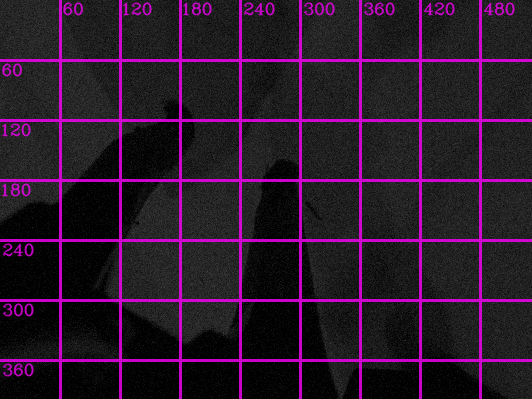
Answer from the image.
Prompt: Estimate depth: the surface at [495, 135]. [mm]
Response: Maybe 210 millimeters.

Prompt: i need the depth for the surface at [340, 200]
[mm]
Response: Roughly 256 millimeters.

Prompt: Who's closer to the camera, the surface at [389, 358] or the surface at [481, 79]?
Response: The surface at [481, 79] is nearer.

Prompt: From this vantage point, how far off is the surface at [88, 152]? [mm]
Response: It's 337 millimeters away.

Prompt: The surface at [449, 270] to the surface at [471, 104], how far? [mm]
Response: The distance is about 91 millimeters.

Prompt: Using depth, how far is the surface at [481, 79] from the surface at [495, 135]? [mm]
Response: I get 28 millimeters.

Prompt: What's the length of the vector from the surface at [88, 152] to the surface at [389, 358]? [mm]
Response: The distance is about 268 millimeters.

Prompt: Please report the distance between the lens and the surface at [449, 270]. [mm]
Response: Around 240 millimeters.

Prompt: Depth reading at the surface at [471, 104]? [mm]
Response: Roughly 212 millimeters.

